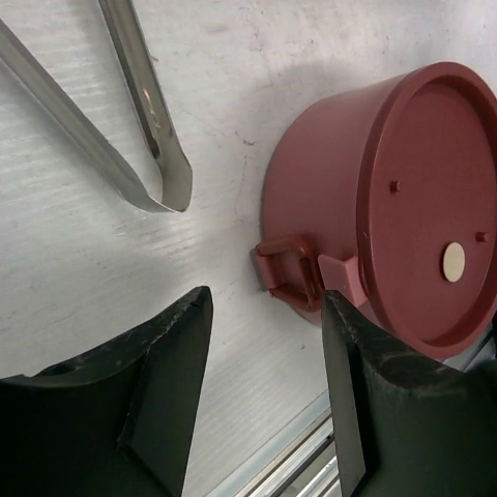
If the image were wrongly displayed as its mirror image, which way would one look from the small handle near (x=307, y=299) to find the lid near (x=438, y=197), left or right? Left
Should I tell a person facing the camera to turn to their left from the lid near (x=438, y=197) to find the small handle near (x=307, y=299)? No
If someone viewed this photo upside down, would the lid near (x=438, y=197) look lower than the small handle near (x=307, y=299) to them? Yes
